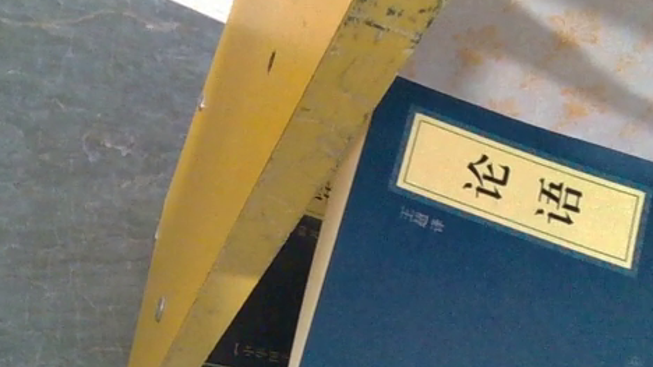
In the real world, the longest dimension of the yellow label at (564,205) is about 9.1 cm.
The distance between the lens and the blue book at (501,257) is 18.6 cm.
